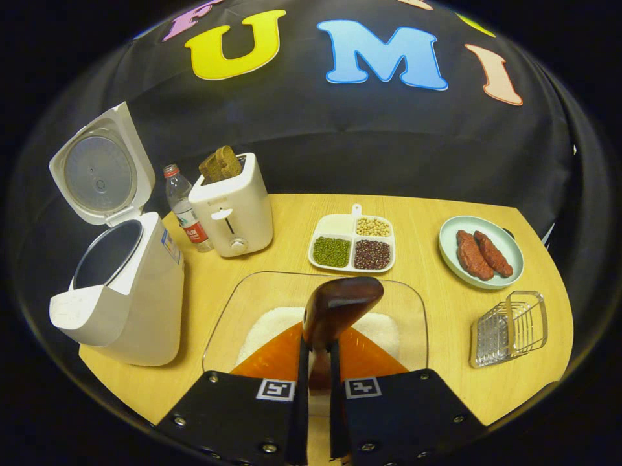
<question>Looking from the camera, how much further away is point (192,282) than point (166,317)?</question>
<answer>Roughly 5.3 in.</answer>
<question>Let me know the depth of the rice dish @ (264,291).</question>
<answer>Roughly 13.2 in.</answer>
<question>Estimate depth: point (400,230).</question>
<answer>Roughly 16.0 in.</answer>
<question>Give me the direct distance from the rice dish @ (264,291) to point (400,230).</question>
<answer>Roughly 11.8 in.</answer>
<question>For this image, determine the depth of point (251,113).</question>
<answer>Roughly 18.5 in.</answer>
